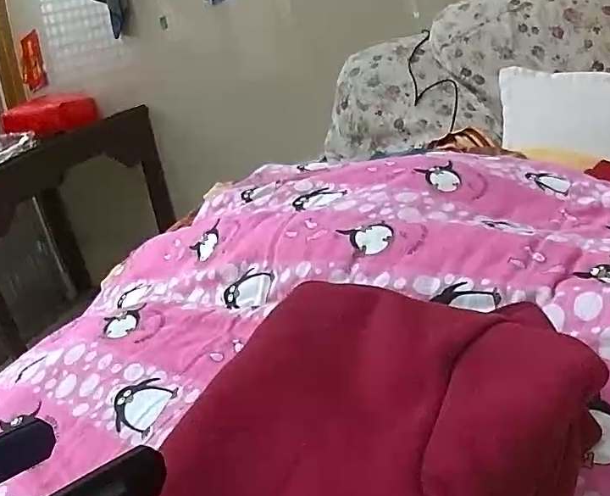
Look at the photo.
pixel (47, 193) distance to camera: 228 centimetres
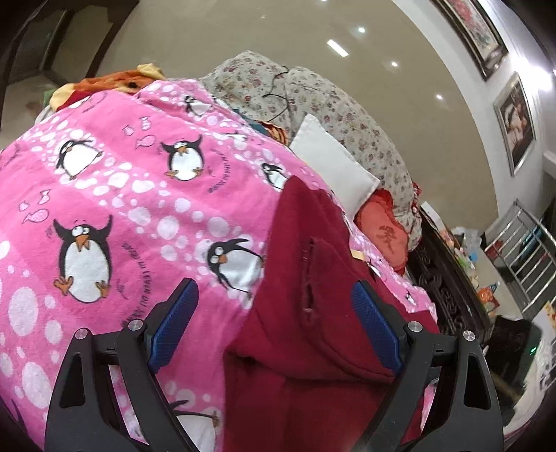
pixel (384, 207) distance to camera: 90 centimetres
